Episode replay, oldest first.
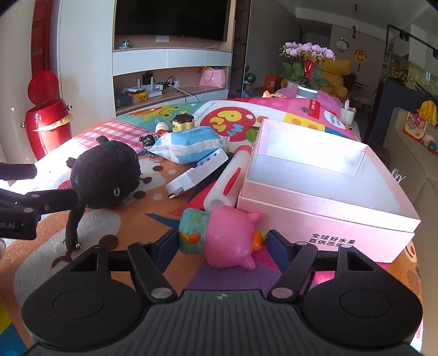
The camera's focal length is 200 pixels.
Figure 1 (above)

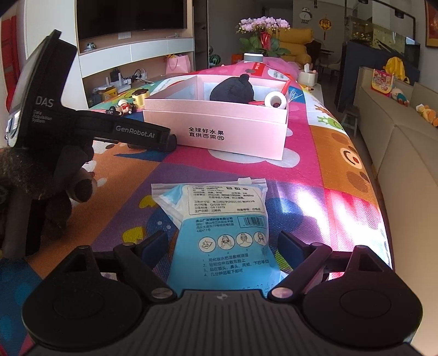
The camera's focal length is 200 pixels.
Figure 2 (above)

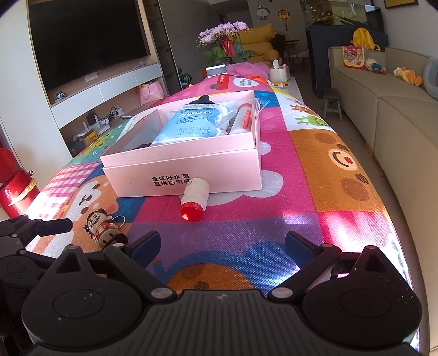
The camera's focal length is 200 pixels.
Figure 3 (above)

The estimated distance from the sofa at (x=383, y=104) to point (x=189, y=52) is 382.3cm.
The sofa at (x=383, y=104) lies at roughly 73.5cm from the camera.
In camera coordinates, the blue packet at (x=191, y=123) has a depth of 22.3cm.
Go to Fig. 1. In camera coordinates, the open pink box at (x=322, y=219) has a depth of 16.3cm.
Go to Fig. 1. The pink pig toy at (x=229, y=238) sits 14.5cm from the camera.
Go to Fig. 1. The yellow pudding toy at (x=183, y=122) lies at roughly 35.6cm from the camera.
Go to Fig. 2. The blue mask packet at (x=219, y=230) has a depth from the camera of 11.1cm.
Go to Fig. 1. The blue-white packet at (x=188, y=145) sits 24.3cm from the camera.
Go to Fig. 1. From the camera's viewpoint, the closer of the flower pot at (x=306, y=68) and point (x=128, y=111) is the flower pot at (x=306, y=68).
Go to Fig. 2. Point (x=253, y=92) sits 36.0cm from the camera.
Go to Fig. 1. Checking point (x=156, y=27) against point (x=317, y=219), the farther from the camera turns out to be point (x=156, y=27).
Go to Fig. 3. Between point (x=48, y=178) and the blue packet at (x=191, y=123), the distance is 159.0cm.
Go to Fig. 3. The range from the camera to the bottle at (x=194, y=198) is 19.7cm.
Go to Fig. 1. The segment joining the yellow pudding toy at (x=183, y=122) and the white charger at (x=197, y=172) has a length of 17.3cm.
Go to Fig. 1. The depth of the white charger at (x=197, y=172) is 22.1cm.
